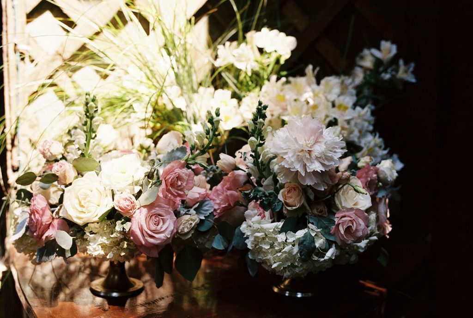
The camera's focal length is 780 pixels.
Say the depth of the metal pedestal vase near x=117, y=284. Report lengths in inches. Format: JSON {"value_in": 49.6}
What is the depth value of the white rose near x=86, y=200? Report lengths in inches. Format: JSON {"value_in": 45.5}
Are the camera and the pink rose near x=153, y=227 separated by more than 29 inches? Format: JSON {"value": true}
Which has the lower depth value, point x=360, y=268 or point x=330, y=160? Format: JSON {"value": "point x=330, y=160"}
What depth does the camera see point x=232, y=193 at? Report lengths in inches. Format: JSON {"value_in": 48.4}
